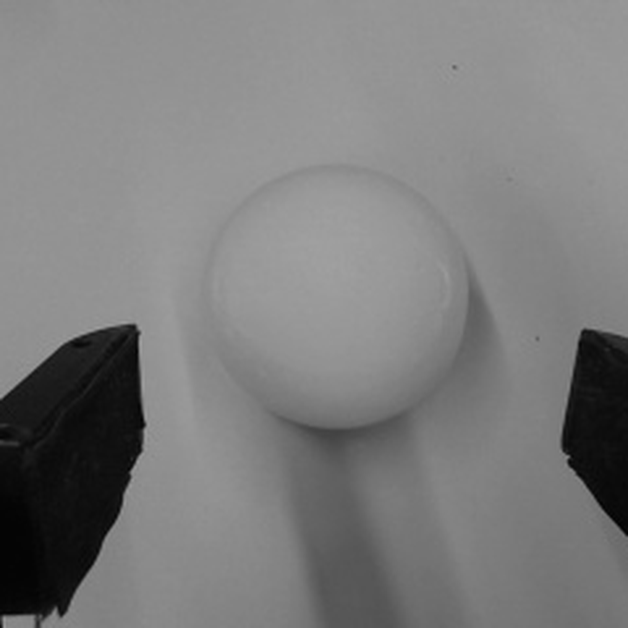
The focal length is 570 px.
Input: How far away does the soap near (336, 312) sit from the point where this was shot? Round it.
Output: 0.13 meters or so.
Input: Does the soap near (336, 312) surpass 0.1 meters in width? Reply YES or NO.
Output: NO
